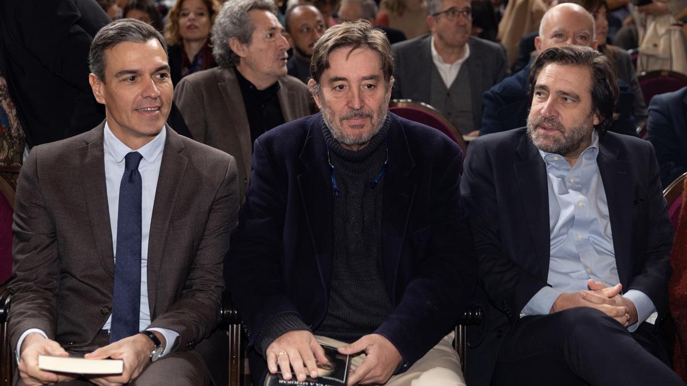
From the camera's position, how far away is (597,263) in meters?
2.85

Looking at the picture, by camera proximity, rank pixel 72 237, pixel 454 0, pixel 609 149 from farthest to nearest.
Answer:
pixel 454 0 → pixel 609 149 → pixel 72 237

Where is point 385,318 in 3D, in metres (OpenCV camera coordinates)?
(0.14, 0.42, 2.61)

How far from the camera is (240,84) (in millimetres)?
4133

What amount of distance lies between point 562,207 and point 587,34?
1841 mm

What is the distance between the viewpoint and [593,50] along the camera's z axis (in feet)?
9.93

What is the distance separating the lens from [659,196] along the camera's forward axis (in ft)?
9.61

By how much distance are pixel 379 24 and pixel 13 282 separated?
5.42 metres

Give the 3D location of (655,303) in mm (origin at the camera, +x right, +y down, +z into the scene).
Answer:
(1094, 390, 2736)

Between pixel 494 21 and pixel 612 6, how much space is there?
152 centimetres

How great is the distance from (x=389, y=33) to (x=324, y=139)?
13.7 ft

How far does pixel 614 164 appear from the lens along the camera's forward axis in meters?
2.94

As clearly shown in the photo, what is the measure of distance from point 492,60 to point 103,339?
12.4ft

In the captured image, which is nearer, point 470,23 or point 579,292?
point 579,292

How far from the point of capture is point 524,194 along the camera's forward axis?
2.86m

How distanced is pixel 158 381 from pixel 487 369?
1.19 m

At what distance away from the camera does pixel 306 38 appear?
5980mm

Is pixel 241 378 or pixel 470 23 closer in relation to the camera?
pixel 241 378

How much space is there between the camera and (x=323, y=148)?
8.87 feet

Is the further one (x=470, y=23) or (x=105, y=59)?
(x=470, y=23)

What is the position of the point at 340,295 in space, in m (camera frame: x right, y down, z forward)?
(-0.01, 0.34, 2.62)

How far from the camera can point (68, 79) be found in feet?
10.1

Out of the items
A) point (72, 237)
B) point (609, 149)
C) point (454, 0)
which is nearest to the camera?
point (72, 237)
